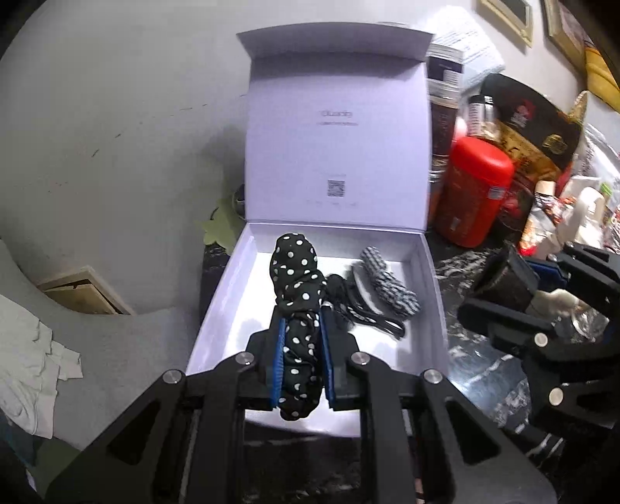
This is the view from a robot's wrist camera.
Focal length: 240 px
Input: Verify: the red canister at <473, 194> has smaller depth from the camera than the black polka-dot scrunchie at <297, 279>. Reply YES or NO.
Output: NO
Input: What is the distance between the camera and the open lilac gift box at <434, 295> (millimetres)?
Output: approx. 214 mm
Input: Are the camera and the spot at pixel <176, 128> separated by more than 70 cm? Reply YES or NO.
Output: NO
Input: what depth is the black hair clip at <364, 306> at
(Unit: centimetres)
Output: approx. 24.7 cm
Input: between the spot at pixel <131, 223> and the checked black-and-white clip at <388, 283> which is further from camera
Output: the spot at pixel <131, 223>
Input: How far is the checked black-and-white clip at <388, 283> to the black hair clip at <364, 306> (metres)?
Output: approx. 0.037 m
